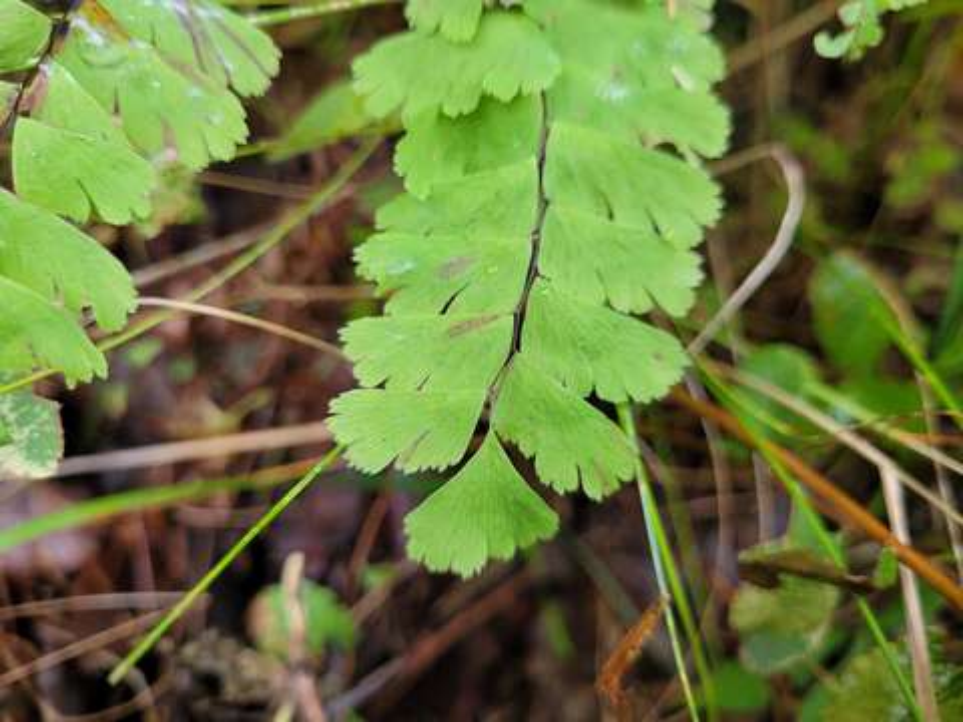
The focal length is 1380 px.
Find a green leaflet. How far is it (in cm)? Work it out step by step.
Pixel: (456, 69)
Edges: (356, 87), (554, 53)
Size in pixels = sqrt((554 - 356)^2 + (87 - 53)^2) = 201 px
Actual size ≈ 1.8 cm
Distance = focal length * actual size / size in pixels = 1380 * 1.8 / 201 = 12.4 cm
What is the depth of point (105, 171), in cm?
11.4
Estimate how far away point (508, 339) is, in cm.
11.6
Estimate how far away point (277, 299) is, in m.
0.162
